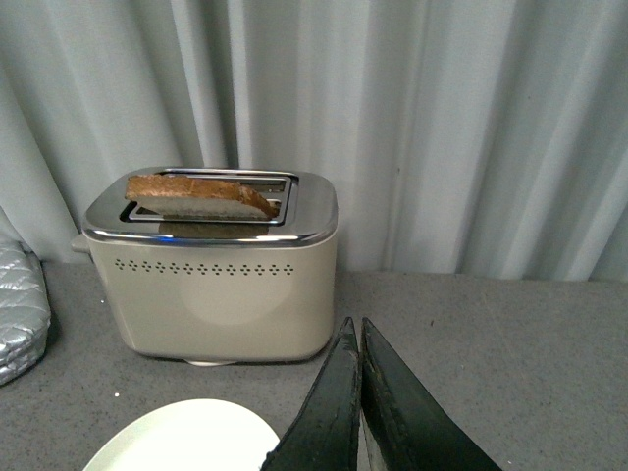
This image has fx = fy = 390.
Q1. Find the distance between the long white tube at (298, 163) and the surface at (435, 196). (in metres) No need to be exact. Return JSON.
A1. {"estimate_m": null}

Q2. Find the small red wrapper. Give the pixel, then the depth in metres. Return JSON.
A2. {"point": null, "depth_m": null}

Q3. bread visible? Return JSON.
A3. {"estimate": true}

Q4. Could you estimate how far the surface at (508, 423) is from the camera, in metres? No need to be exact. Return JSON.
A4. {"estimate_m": 0.39}

